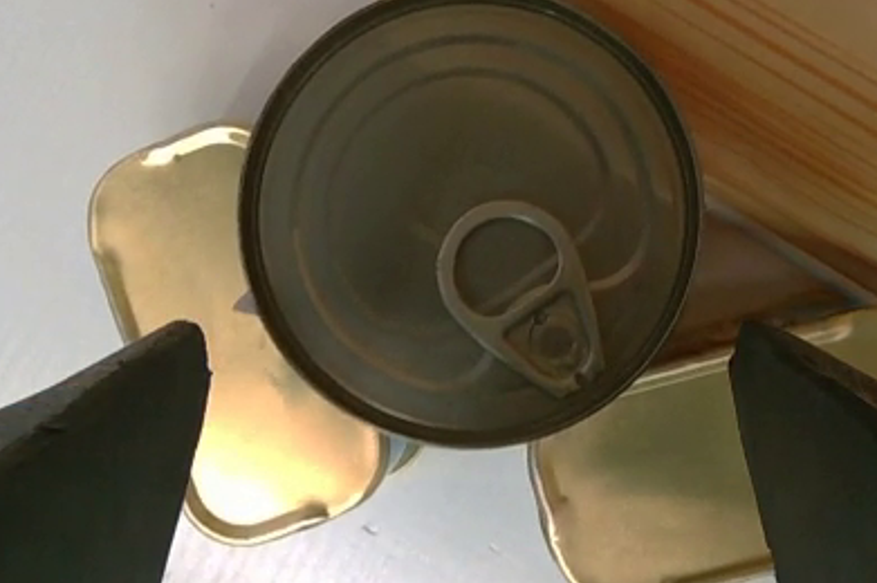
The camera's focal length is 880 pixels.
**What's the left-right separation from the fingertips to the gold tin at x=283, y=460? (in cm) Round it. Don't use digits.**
Four centimetres to the left.

